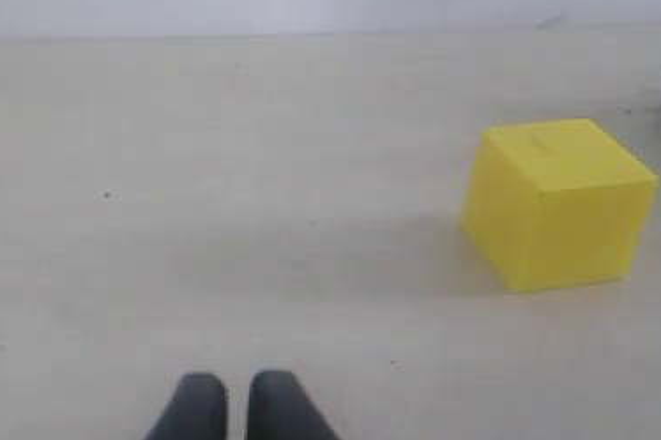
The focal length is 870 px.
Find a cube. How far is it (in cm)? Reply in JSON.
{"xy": [559, 200], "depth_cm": 39.6}
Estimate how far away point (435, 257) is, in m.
0.444
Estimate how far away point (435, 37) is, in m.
0.687
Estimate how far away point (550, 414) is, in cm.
35.6
